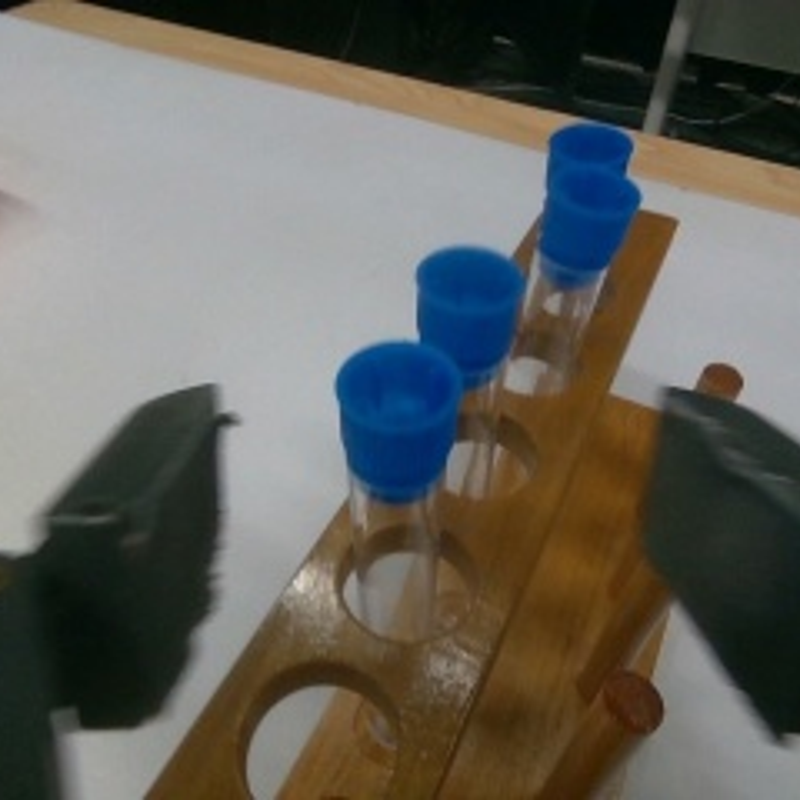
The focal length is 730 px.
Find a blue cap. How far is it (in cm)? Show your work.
Pixel: (401, 381)
Opposite edges: (398, 345), (398, 501)
Apparent size = 501 - 345 = 156 px
Real size ≈ 2.1 cm
Distance = focal length × real size / apparent size = 730 × 2.1 / 156 = 9.8 cm
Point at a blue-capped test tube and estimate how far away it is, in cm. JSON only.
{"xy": [468, 275], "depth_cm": 11.2}
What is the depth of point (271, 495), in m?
0.24
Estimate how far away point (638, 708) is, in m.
0.11
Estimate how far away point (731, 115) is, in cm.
179.3
